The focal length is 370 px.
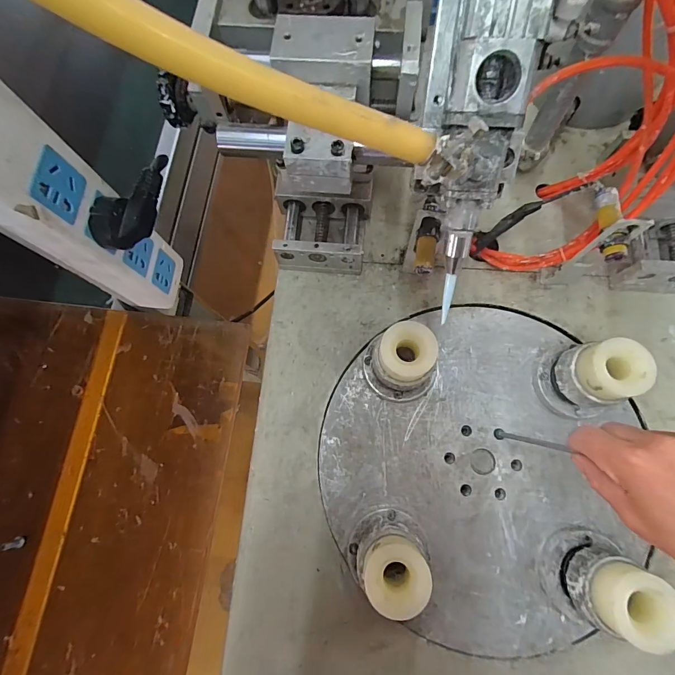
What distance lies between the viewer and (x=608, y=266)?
0.449m

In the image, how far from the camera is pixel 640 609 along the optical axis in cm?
29.3

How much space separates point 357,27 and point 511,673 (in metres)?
0.553

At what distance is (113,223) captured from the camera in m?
0.245

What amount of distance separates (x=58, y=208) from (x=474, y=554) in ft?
1.476

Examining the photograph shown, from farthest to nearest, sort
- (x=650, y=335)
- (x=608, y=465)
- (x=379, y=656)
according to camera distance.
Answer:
(x=650, y=335) → (x=379, y=656) → (x=608, y=465)

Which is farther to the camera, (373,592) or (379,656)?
(379,656)

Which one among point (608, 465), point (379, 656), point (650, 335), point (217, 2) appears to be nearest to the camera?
point (608, 465)

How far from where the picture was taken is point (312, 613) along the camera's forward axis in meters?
0.369

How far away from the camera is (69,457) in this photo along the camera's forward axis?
1.209ft

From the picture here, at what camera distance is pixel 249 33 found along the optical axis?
0.278 meters

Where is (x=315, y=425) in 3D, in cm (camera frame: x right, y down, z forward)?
(-2.5, 9.8, 41.7)

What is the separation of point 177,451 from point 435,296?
1.069 feet

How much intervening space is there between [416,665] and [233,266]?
1.322 m

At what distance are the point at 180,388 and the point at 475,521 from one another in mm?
331

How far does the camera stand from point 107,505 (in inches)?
13.82

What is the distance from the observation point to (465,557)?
37.7 centimetres

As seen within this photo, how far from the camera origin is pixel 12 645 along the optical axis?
332 mm

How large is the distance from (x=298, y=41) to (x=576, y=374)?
364 millimetres

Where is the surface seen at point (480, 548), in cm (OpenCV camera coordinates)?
(14.5, 21.4, 37.9)

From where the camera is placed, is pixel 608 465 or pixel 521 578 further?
pixel 521 578

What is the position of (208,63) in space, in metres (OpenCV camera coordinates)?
(-0.050, -0.106, 0.145)
